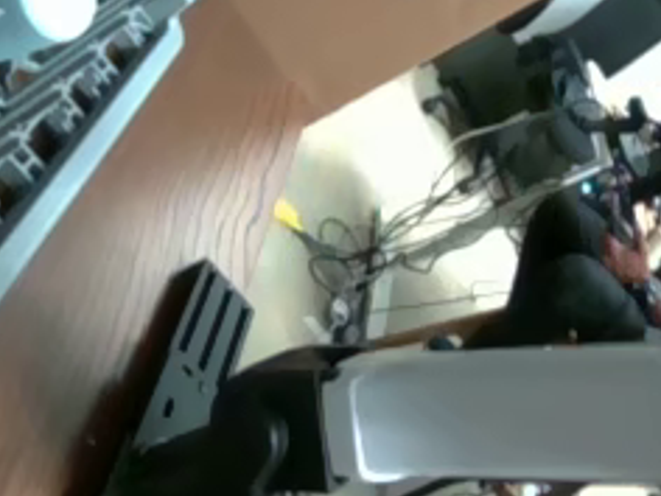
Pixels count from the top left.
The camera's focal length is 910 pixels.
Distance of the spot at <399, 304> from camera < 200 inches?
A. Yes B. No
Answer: A
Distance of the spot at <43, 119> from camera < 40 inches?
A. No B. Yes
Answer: B
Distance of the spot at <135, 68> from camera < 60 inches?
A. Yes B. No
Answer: A
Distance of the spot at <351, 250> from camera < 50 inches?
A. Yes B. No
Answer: B
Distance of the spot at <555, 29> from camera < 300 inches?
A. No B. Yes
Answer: B
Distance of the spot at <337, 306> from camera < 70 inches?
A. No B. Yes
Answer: A
